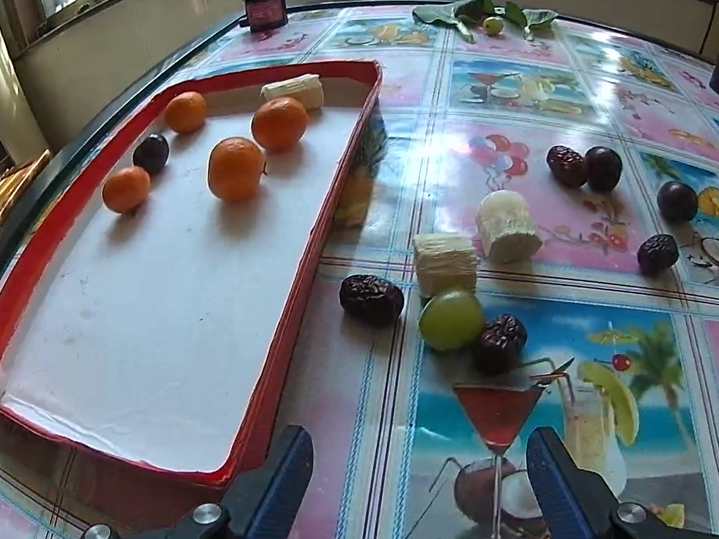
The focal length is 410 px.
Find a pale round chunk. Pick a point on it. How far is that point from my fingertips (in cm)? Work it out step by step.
Where the fingertips would meet: at (419, 432), depth ≈ 13.1 cm
Pale round chunk: at (509, 226), depth ≈ 17.2 cm
Ahead = object depth - fingertip depth = 17.2 - 13.1 = 4.1 cm
Right of the fingertips ≈ 3.9 cm
Down from the fingertips ≈ -7.8 cm
Distance = sqrt(ahead^2 + right^2 + down^2) = sqrt(4.1^2 + 3.9^2 + (-7.8)^2) = 9.6 cm
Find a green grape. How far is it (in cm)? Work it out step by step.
Position in the image: (451, 319)
Edges: (421, 335), (481, 306)
Span in pixels = sqrt((481 - 421)^2 + (335 - 306)^2) = 67 px
Actual span ≈ 2.6 cm
Depth = focal length * actual span / span in pixels = 410 * 2.6 / 67 = 15.9 cm
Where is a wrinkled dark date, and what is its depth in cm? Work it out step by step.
Position in the image: (372, 299)
Edges: (339, 290), (402, 311)
Span in pixels = sqrt((402 - 339)^2 + (311 - 290)^2) = 66 px
Actual span ≈ 2.7 cm
Depth = focal length * actual span / span in pixels = 410 * 2.7 / 66 = 16.8 cm
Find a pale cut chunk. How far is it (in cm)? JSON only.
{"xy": [295, 91], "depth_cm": 24.1}
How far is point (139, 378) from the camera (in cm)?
15.2
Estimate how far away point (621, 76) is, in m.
0.344
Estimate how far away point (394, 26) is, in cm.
40.1
